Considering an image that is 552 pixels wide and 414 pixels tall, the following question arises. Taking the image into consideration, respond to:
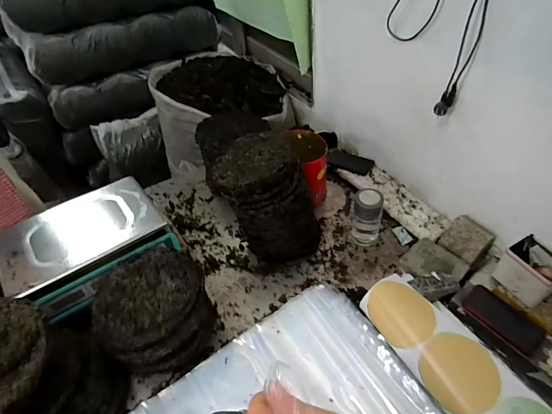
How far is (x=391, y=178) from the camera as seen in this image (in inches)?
43.60

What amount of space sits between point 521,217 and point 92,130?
168.2 cm

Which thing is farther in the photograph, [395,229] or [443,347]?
[395,229]

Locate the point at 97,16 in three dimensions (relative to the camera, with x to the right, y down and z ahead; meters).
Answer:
(-0.740, -0.802, 1.578)

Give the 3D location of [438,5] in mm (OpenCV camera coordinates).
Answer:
(358, -444, 721)

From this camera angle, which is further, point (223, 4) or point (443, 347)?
point (223, 4)

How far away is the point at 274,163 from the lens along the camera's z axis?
816mm

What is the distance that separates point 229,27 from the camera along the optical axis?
178.0cm

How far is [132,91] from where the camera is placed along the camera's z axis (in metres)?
1.79

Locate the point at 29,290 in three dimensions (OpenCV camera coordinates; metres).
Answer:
(-0.493, 0.172, 0.770)

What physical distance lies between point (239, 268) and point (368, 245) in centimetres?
37.4

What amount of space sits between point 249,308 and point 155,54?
4.856ft

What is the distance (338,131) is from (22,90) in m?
1.38

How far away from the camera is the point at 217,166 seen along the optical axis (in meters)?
0.88

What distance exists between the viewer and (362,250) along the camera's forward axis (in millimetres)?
964

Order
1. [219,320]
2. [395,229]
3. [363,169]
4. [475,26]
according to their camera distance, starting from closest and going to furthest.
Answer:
1. [475,26]
2. [219,320]
3. [395,229]
4. [363,169]

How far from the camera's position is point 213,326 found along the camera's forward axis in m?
0.85

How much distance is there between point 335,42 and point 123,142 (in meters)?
1.07

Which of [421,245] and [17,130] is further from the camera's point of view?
[17,130]

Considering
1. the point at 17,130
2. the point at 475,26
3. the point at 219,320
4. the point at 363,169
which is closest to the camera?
the point at 475,26

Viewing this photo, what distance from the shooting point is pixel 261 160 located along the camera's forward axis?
33.16 inches

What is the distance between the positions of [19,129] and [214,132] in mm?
1088

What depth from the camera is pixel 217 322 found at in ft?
2.82
